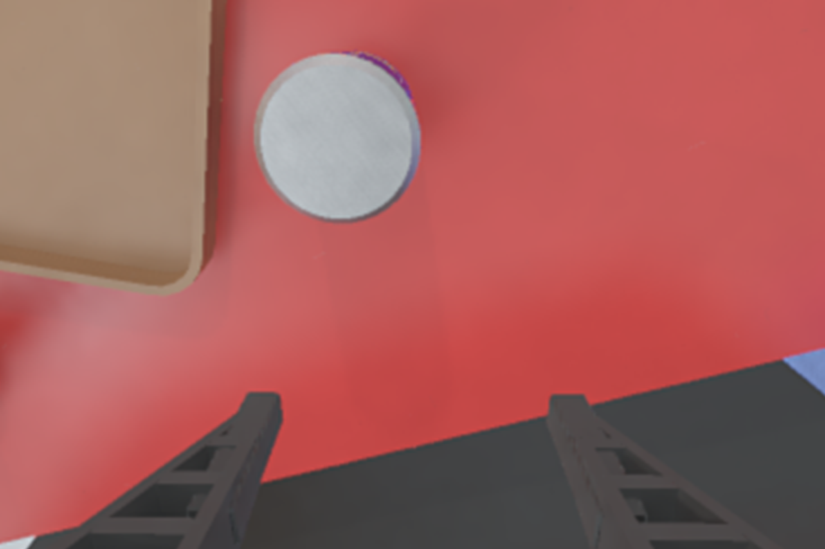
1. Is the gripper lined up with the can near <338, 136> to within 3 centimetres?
no
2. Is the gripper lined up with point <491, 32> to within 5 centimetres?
no
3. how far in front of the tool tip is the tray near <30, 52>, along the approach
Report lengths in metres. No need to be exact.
0.23 metres along the approach axis.
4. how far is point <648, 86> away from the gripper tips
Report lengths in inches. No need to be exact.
Something like 11 inches.
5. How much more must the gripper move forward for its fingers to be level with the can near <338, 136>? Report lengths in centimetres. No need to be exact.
Something like 12 centimetres.
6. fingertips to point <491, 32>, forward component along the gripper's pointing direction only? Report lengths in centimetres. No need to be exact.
Estimated 23 centimetres.
